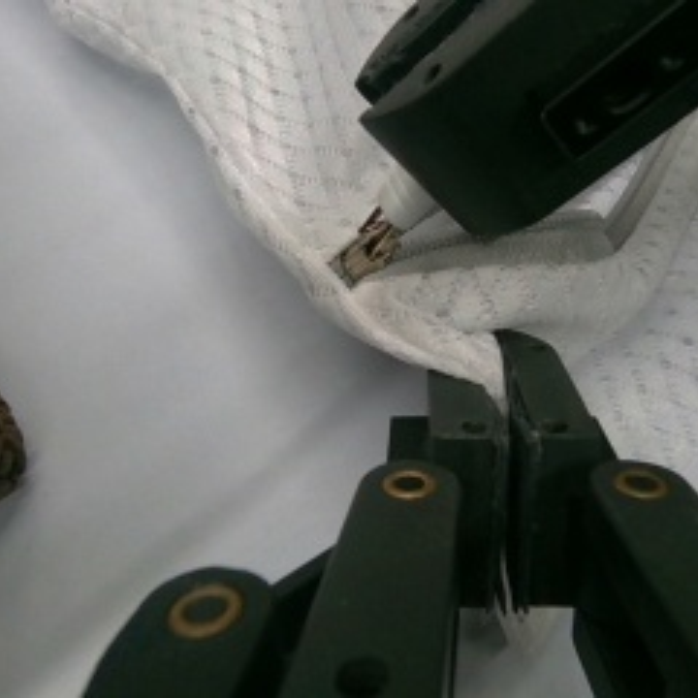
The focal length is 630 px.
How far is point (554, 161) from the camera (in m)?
0.072
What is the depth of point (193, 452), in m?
0.107
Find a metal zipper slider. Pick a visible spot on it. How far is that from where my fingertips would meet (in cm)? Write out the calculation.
Where the fingertips would meet: pixel (476, 385), depth ≈ 11.2 cm
Metal zipper slider: pixel (364, 254), depth ≈ 8.9 cm
Forward = object depth - fingertip depth = 8.9 - 11.2 = -2.3 cm
Right of the fingertips ≈ -1.8 cm
Down from the fingertips ≈ -2.0 cm
Total distance = √(forward² + right² + down²) = √((-2.3)² + (-1.8)² + (-2.0)²) = 3.5 cm
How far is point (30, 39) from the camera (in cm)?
16.1
